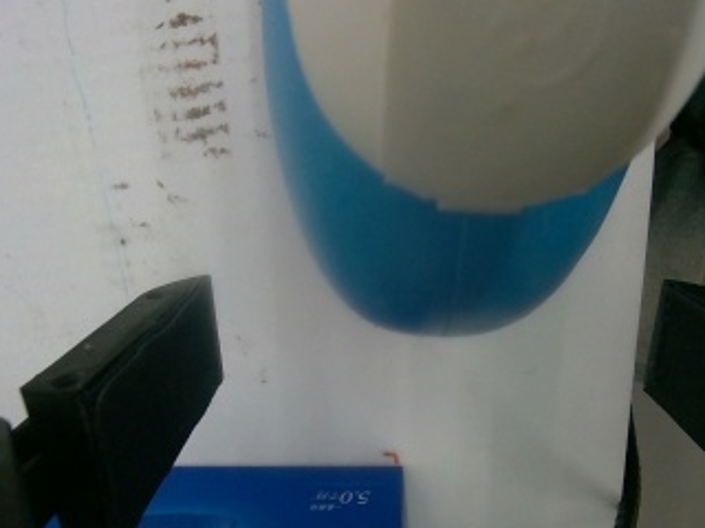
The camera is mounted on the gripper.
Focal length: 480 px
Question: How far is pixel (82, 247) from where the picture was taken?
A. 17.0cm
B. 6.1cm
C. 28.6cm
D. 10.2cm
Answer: C

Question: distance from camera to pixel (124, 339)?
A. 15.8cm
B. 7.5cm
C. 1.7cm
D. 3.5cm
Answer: B

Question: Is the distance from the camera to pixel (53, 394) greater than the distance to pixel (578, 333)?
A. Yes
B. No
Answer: B

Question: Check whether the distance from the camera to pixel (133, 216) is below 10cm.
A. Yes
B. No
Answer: B

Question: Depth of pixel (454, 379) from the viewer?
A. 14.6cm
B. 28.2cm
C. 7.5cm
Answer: B

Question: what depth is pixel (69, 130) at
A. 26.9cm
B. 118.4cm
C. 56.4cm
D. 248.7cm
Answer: A

